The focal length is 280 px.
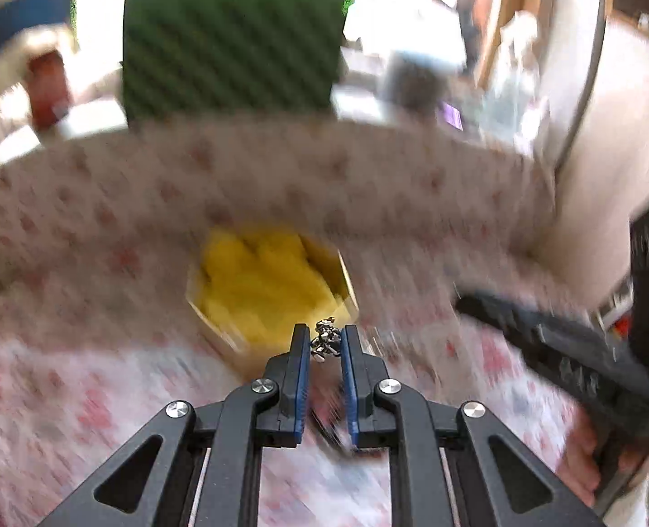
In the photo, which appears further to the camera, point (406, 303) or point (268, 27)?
point (406, 303)

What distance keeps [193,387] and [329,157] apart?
9.32 inches

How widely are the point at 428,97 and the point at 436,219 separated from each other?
0.171 m

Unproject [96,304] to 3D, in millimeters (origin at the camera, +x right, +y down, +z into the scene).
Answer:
(-222, 41, 202)

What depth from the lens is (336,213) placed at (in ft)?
1.038

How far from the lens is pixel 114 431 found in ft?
0.417

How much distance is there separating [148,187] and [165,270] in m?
0.086

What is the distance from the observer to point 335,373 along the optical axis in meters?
0.205

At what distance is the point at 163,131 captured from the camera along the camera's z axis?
19.4 centimetres

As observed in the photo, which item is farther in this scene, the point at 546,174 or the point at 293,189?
the point at 546,174

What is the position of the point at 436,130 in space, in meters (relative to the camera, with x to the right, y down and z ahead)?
(0.124, -0.147, 0.264)

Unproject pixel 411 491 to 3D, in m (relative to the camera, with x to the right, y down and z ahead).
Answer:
(0.017, 0.045, 0.039)

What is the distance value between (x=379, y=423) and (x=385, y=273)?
0.751ft

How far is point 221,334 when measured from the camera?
0.169 m

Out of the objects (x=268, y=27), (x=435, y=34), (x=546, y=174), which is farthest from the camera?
(x=546, y=174)

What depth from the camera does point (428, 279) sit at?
0.954 feet

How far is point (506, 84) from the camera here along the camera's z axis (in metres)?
0.277

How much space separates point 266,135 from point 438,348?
24.8 centimetres

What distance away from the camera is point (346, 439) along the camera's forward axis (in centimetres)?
16.8

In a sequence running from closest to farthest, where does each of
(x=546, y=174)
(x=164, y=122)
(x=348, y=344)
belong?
1. (x=348, y=344)
2. (x=164, y=122)
3. (x=546, y=174)

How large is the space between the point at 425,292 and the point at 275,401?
23.5 cm

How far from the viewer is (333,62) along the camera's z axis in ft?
0.559

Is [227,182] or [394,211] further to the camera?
[394,211]
